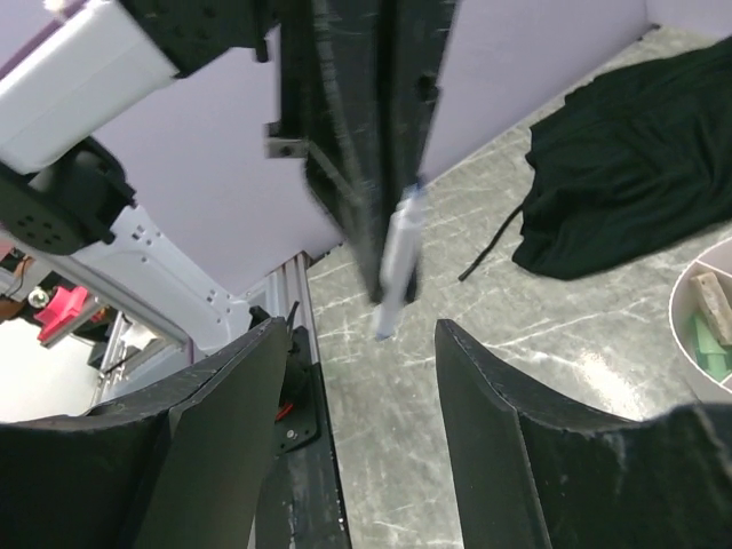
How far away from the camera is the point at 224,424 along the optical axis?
0.089 meters

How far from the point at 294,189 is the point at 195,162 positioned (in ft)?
0.545

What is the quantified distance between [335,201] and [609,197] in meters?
0.424

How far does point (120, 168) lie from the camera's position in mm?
417

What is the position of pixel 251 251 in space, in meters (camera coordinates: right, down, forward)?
(-0.232, -0.039, 0.846)

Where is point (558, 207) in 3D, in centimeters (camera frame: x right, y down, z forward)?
(22.2, -7.7, 54.0)

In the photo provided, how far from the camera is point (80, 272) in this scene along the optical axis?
670mm

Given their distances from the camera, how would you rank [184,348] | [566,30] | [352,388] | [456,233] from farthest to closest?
[184,348]
[566,30]
[456,233]
[352,388]

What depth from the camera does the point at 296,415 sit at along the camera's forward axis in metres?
0.599

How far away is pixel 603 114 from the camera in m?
0.572

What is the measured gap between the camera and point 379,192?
17.2 centimetres

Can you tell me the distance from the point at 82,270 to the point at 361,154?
66.7cm

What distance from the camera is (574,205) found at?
0.538m

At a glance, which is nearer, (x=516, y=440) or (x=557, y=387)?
(x=516, y=440)

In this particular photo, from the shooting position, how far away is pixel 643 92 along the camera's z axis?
1.908 ft

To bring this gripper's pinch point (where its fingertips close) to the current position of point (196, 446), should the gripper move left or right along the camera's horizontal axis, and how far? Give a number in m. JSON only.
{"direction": "left", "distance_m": 0.025}

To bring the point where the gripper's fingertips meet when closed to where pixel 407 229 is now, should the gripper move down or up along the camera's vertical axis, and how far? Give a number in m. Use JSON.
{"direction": "up", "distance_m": 0.034}

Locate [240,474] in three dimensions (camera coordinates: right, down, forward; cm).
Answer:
(-3.0, 4.5, 10.0)

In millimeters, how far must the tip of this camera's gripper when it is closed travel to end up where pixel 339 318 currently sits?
549

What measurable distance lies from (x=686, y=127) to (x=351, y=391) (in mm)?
506

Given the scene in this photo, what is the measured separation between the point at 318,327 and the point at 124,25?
1.685ft

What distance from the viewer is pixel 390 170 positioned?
17.2cm

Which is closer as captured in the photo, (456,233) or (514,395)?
(514,395)

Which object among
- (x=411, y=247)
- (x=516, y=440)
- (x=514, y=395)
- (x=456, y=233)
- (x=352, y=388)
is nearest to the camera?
(x=516, y=440)

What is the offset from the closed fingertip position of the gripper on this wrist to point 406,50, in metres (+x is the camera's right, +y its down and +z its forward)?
(0.017, -0.099, 0.014)

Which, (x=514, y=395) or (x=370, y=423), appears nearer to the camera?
(x=514, y=395)

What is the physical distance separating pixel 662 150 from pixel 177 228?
73.3cm
